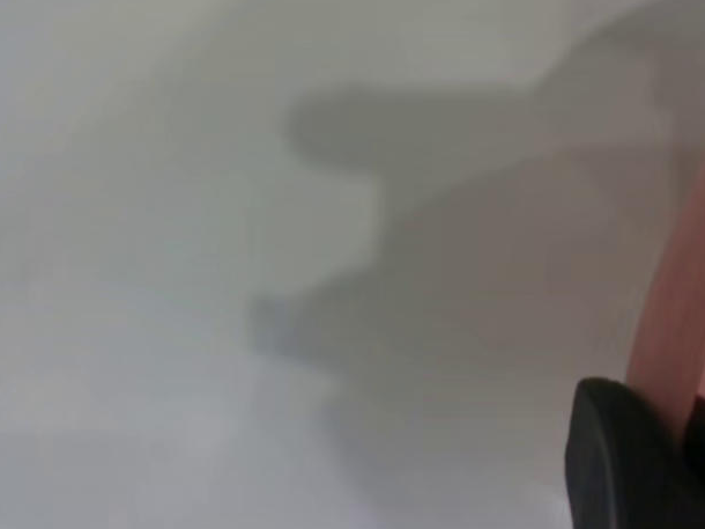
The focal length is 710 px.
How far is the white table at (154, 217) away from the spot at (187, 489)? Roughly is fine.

12 cm

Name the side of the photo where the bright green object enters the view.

It's reddish-pink, not green; right side.

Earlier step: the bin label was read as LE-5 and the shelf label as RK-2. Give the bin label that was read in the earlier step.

LE-5

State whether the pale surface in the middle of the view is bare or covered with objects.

The pale surface is bare, with only shadows falling on it.

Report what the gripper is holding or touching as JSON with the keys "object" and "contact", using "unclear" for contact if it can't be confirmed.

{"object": "reddish-pink item, identity unclear", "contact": "unclear"}

